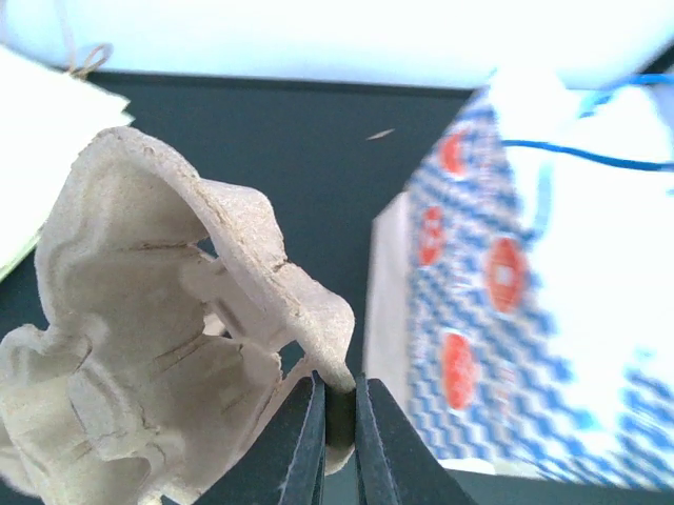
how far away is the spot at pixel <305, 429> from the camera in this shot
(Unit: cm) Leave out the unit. 6.7
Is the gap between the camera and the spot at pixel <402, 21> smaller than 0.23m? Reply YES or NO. NO
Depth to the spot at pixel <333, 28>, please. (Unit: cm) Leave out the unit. 55.4
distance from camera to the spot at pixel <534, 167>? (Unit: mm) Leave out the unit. 250
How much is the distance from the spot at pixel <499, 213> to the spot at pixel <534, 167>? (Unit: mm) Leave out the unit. 33
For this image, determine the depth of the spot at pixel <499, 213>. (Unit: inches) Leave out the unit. 10.2
